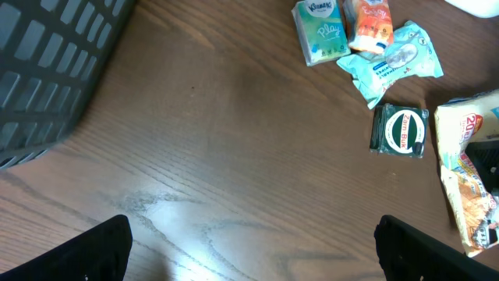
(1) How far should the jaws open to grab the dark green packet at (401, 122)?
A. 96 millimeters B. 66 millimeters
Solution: B
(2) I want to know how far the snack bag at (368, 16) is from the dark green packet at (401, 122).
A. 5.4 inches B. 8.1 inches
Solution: A
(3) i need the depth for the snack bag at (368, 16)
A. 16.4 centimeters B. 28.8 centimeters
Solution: B
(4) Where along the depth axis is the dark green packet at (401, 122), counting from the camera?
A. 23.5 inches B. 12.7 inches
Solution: B
